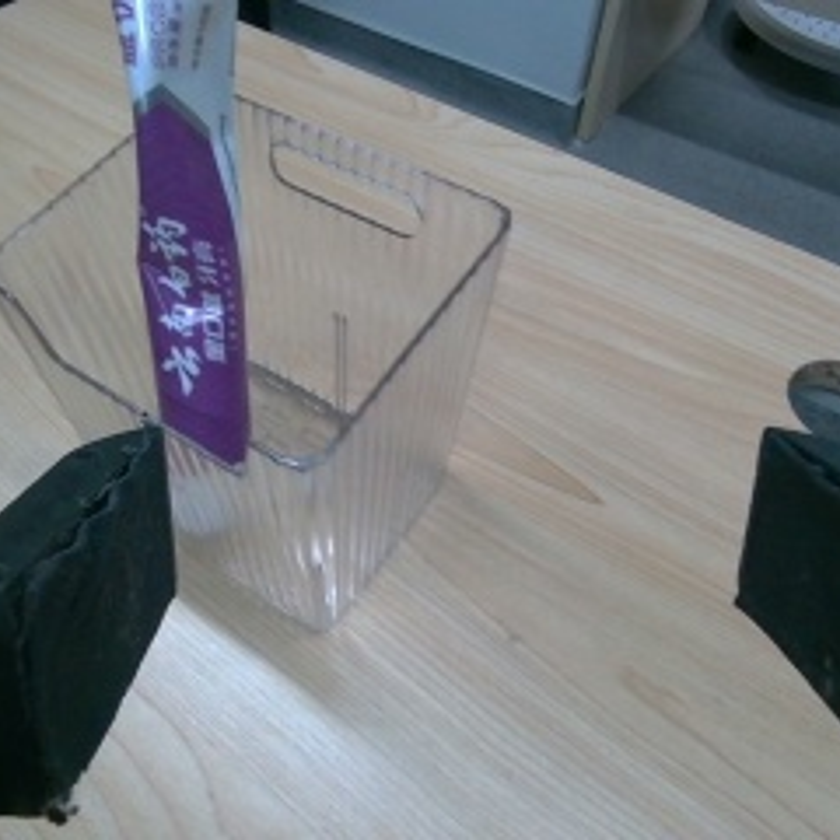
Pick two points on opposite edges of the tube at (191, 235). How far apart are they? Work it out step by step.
True span: about 2.7 cm
Opposite edges: (138, 237), (236, 234)
Apparent span = sqrt((236 - 138)^2 + (237 - 234)^2) = 98 px
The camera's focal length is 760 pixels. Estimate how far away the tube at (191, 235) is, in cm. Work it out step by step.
Depth = focal length * true span / apparent span = 760 * 2.7 / 98 = 20.9 cm
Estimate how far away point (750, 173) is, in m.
1.377
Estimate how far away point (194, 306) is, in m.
0.222
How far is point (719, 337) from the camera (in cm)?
33.0
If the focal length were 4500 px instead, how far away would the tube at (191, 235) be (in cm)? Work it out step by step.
Depth = focal length * true span / apparent span = 4500 * 2.7 / 98 = 124.0 cm
